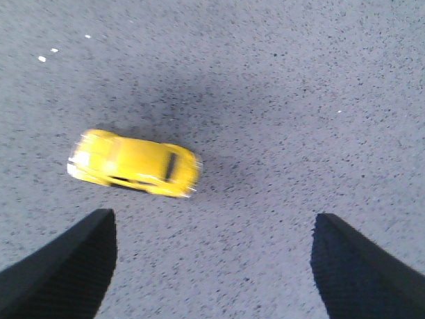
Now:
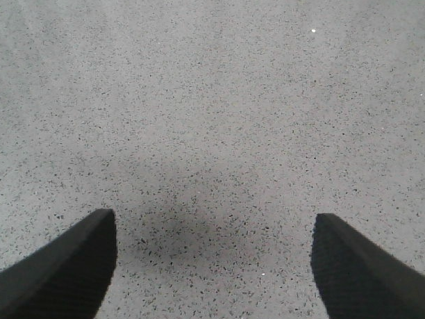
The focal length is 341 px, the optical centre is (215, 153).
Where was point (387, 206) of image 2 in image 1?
hidden
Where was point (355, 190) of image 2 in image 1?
hidden
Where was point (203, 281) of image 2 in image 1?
out of view
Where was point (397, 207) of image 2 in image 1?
hidden
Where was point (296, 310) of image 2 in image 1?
out of view
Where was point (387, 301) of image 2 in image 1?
on the gripper
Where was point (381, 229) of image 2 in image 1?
hidden
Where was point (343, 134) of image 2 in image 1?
[360, 177]
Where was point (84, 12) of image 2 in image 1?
out of view
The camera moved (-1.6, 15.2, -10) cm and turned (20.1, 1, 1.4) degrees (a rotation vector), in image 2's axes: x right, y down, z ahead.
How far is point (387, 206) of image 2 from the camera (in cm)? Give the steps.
Same point in image 1: hidden, so can't triangulate
Depth by eye ≈ 35.2 cm
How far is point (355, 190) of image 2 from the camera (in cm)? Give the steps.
Same point in image 1: hidden, so can't triangulate
Depth by eye ≈ 36.0 cm
